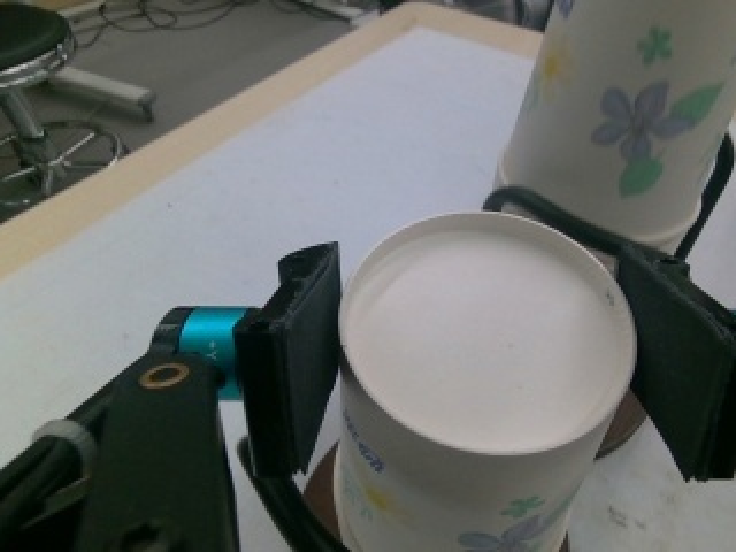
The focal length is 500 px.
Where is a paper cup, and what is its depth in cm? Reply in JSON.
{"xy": [645, 67], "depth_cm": 12.6}
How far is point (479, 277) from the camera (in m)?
0.098
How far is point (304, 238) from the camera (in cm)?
31.5
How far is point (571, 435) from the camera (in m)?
0.076
